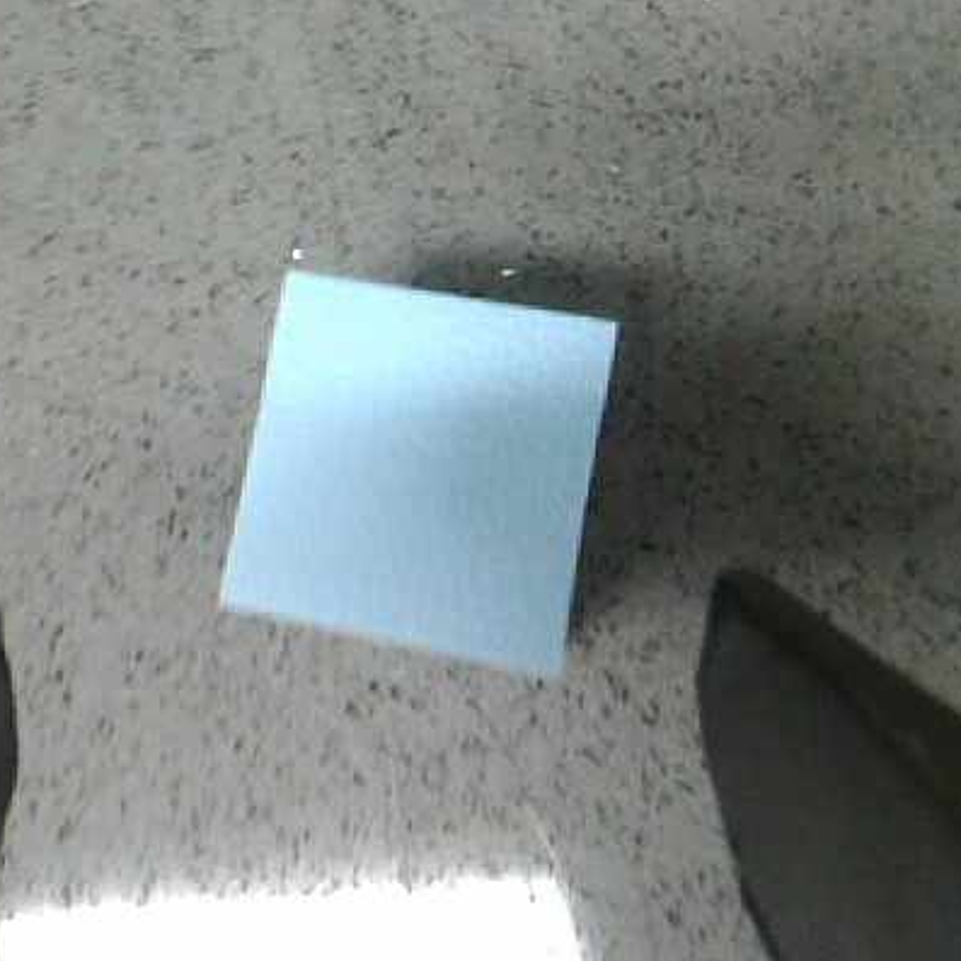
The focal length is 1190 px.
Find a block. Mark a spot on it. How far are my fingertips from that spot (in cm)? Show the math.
Where the fingertips would meet: pixel (376, 679), depth ≈ 11.7 cm
Block: pixel (410, 514), depth ≈ 20.5 cm
Ahead = object depth - fingertip depth = 20.5 - 11.7 = 8.8 cm
Right of the fingertips ≈ 0.8 cm
Down from the fingertips ≈ -0.4 cm
Straight-line distance = √(ahead² + right² + down²) = √(8.8² + 0.8² + (-0.4)²) = 8.8 cm
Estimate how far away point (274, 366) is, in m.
0.214
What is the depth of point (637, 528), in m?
0.255
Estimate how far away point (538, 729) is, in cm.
25.1
